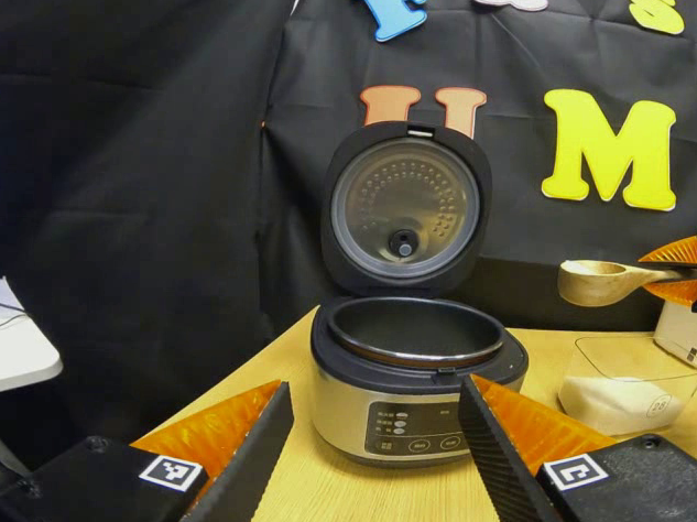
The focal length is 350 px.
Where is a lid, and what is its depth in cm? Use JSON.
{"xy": [409, 170], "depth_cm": 40.8}
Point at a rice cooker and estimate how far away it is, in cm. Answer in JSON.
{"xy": [393, 337], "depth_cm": 36.6}
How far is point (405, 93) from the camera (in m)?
0.771
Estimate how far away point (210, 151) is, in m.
0.734
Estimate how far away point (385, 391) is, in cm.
22.9
